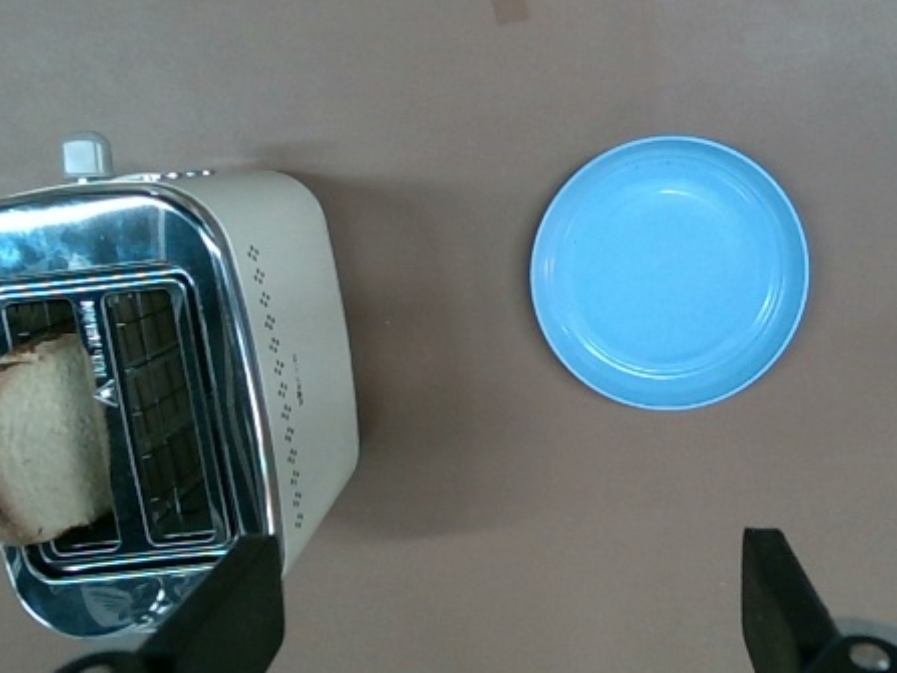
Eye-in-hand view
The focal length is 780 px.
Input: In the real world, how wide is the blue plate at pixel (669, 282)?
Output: approximately 0.198 meters
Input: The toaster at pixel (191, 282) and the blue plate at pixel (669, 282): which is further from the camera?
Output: the blue plate
